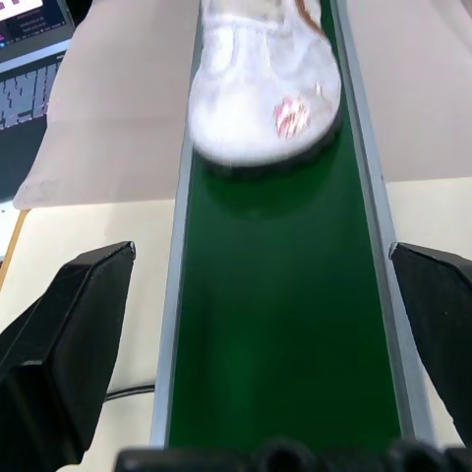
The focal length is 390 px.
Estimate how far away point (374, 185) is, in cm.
16.4
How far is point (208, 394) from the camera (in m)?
0.13
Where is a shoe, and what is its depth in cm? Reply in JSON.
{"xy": [265, 88], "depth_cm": 16.6}
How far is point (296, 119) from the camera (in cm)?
16.6
